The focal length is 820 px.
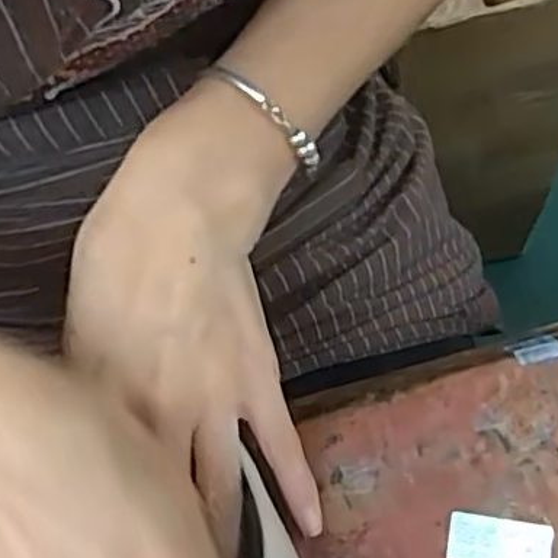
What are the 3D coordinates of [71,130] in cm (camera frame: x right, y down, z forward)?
(-8.1, -5.9, 34.2)

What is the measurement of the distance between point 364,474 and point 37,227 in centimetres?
17.2

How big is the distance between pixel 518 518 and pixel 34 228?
0.233 metres

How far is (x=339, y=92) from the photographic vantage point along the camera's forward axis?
32.8 centimetres

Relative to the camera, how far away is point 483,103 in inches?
29.17

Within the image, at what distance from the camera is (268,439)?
301 millimetres

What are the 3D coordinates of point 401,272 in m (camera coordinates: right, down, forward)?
(0.068, -0.003, 0.444)

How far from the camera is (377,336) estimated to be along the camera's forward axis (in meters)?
0.431

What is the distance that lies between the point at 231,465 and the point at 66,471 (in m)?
0.070

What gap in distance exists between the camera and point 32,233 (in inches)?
14.13

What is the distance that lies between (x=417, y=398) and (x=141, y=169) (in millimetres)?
142

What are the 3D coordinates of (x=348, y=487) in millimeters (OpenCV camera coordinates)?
(28, 84, 323)

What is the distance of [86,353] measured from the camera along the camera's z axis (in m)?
0.290

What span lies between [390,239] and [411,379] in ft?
0.382

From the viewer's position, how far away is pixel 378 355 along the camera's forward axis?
42.8 cm

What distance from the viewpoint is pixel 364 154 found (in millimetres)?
432

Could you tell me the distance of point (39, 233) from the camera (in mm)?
359
